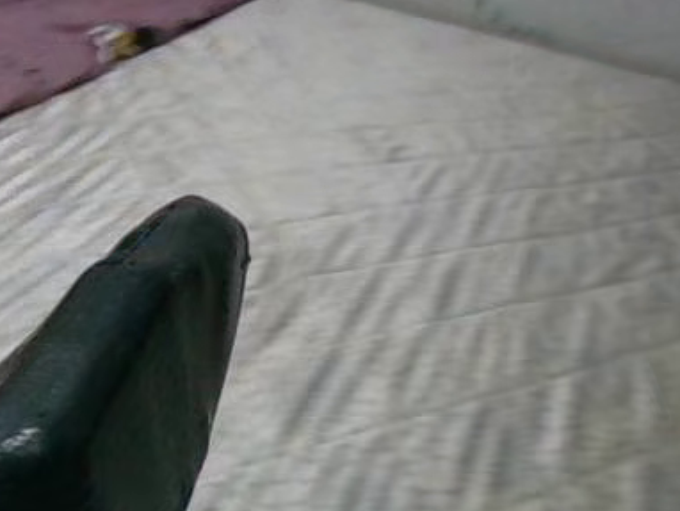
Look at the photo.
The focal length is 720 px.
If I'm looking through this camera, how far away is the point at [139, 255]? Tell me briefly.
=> It's about 7.9 cm away.
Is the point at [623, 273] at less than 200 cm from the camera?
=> yes
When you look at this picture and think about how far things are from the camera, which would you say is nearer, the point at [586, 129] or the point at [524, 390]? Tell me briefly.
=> Pretty sure it's the point at [524, 390].
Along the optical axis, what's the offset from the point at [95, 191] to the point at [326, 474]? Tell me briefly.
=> Just about -26.5 cm.
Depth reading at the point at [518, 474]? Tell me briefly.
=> 55.4 cm.
